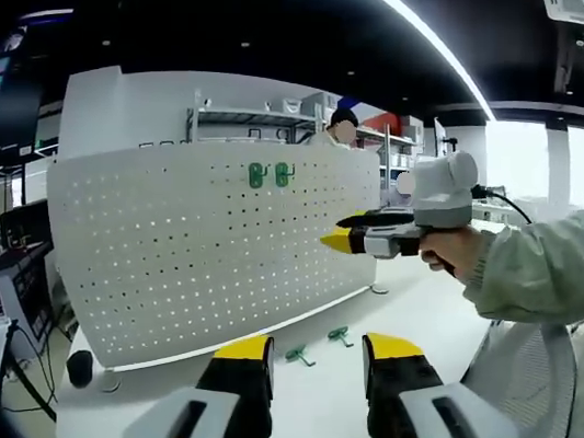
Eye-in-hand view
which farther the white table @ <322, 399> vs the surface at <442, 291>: The surface at <442, 291>.
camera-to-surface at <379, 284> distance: 620 mm.
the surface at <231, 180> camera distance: 367 mm.
